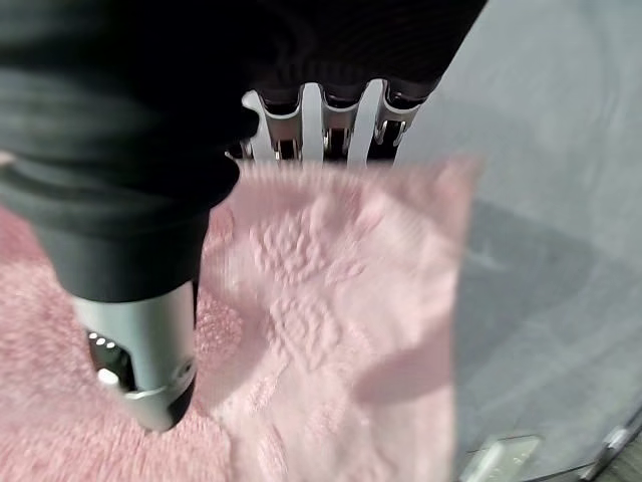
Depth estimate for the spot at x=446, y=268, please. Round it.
around 15 cm
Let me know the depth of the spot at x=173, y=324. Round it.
around 7 cm
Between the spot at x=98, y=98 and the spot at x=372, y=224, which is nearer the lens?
the spot at x=98, y=98
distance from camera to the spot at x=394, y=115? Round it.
around 12 cm
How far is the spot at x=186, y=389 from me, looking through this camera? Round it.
around 8 cm
